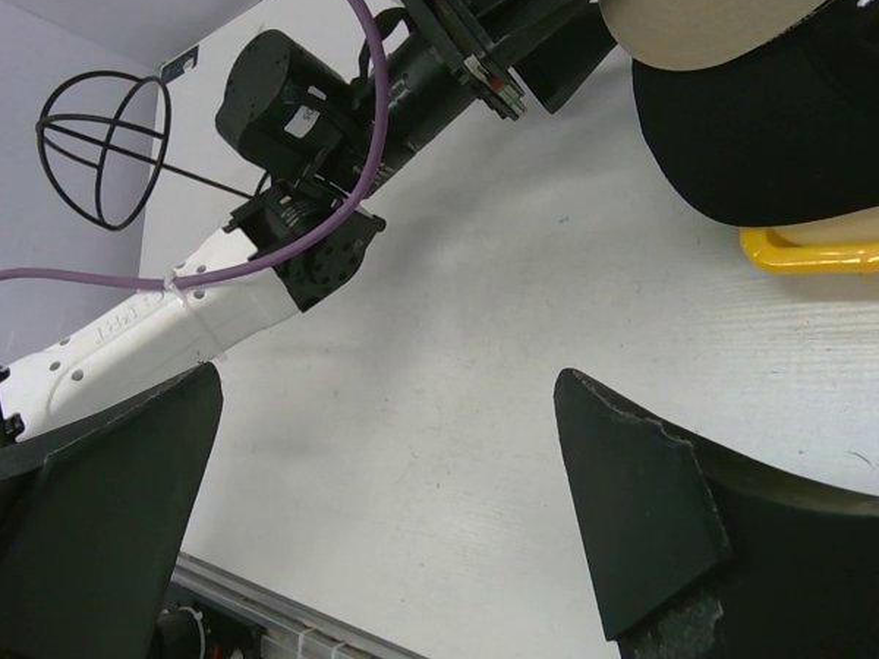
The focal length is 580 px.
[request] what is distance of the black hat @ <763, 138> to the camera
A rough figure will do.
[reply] 26cm
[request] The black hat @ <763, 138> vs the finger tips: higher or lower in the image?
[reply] Higher
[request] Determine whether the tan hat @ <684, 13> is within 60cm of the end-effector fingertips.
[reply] Yes
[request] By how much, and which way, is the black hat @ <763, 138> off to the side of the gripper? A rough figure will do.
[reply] 17cm right
